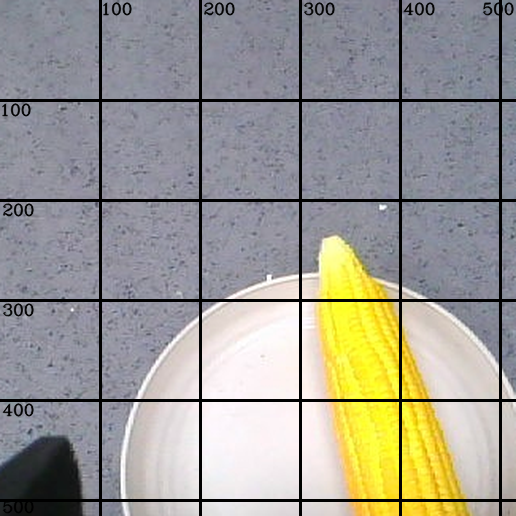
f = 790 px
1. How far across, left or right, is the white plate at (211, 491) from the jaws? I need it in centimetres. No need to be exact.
5 left
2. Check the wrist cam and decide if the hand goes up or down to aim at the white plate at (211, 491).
down
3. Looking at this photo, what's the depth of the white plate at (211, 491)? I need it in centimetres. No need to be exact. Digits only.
39
